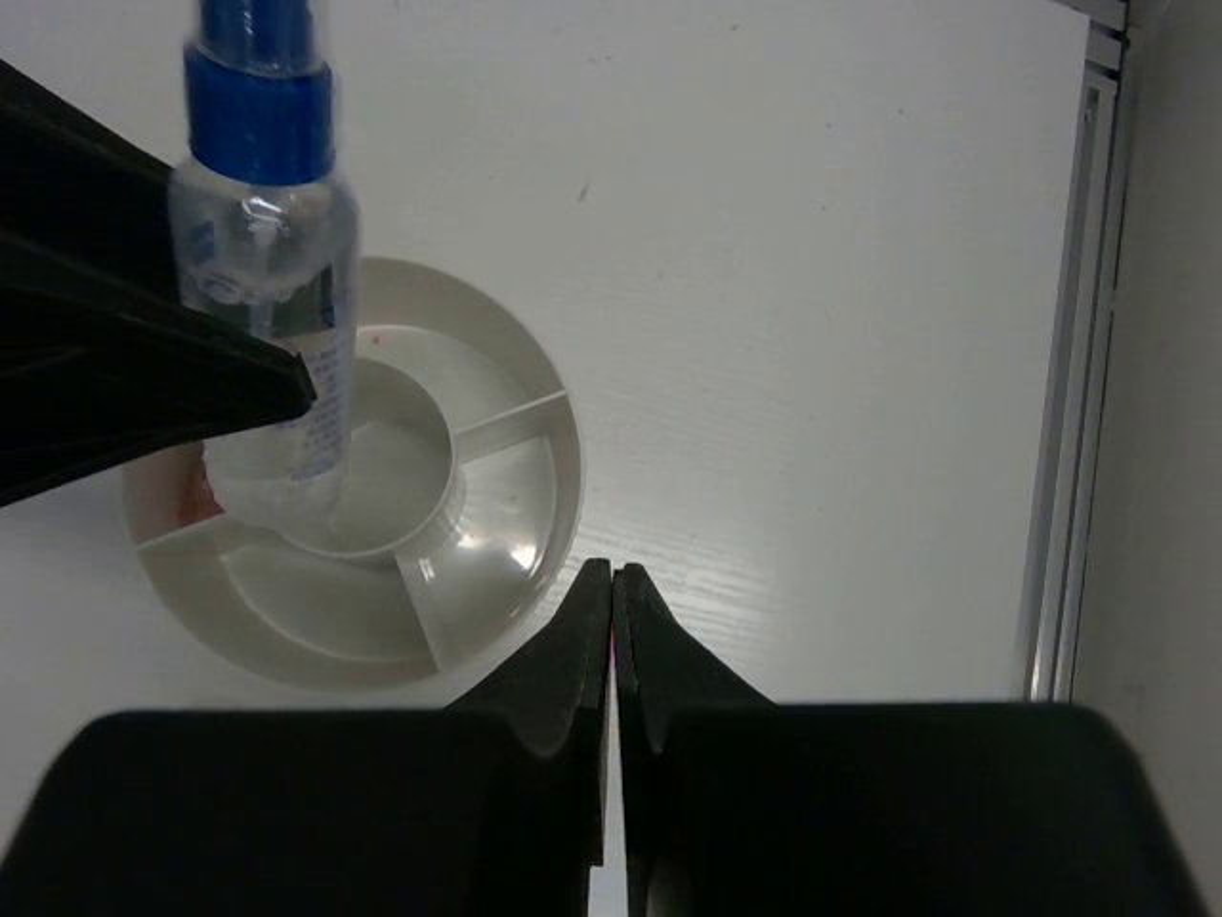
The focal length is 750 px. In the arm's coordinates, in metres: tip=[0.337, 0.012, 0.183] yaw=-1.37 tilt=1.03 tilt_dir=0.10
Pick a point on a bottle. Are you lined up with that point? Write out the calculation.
Bottle: at (260, 201)
Spot straight below the gripper: (543, 589)
Error right in the image ≈ -0.063 m
Error up in the image ≈ 0.061 m
Image right, in the arm's axes = (cos(yaw), sin(yaw)) = (cos(-1.37), sin(-1.37)) = (0.199, -0.980)
Image up, in the arm's axes = (-sin(yaw), cos(yaw)) = (0.980, 0.199)
Move = error right · image right + error up · image up = -0.063 · (0.199, -0.980) + 0.061 · (0.980, 0.199) = (0.047, 0.074) m
New position = tip + move = (0.337, 0.012) + (0.047, 0.074) = (0.384, 0.086) m
Distance to move = √(0.047² + 0.074²) = 0.088 m
Lined up (within 0.02 m)? 0.088 ≥ 0.02, so no
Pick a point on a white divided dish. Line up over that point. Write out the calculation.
White divided dish: at (371, 600)
Spot straight below the gripper: (543, 589)
Error right in the image ≈ -0.072 m
Error up in the image ≈ -0.005 m
Image right, in the arm's axes = (cos(yaw), sin(yaw)) = (cos(-1.37), sin(-1.37)) = (0.199, -0.980)
Image up, in the arm's axes = (-sin(yaw), cos(yaw)) = (0.980, 0.199)
Move = error right · image right + error up · image up = -0.072 · (0.199, -0.980) + (-0.005) · (0.980, 0.199) = (-0.019, 0.070) m
New position = tip + move = (0.337, 0.012) + (-0.019, 0.070) = (0.318, 0.082) m
Distance to move = √((-0.019)² + 0.070²) = 0.073 m
Lined up to begin with (within 0.02 m)? 0.073 ≥ 0.02, so no
